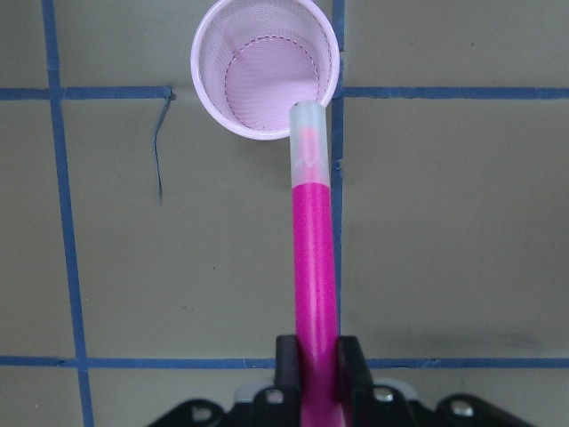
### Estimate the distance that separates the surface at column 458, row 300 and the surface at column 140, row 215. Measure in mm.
296 millimetres.

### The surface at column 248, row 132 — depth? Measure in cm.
25.0 centimetres.

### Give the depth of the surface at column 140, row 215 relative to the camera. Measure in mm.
367 millimetres.

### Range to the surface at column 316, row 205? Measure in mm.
167 millimetres.

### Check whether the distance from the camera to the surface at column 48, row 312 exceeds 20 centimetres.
Yes.

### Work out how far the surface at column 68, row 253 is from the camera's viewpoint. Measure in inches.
14.7 inches.

